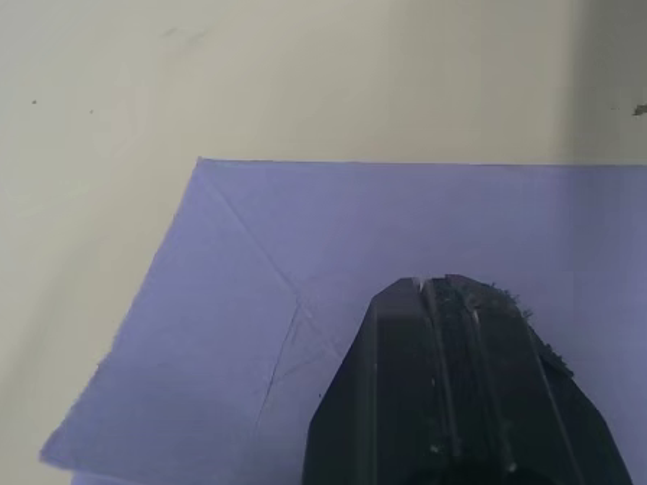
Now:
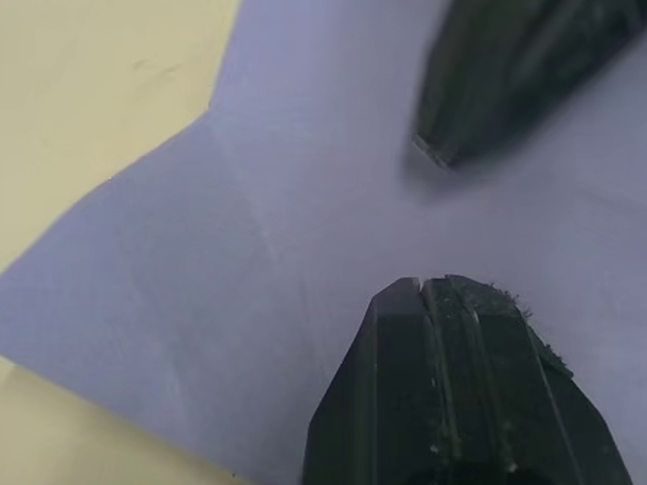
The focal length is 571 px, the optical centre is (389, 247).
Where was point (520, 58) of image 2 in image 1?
moved
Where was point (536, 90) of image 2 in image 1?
moved
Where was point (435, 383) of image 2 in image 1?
on the gripper
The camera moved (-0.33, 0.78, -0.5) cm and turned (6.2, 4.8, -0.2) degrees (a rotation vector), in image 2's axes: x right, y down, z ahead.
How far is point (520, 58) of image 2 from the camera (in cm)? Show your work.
Same point in image 1: it moved, so can't triangulate
Depth: about 9.1 cm
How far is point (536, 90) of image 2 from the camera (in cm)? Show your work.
Same point in image 1: it moved, so can't triangulate
Depth: about 9.3 cm
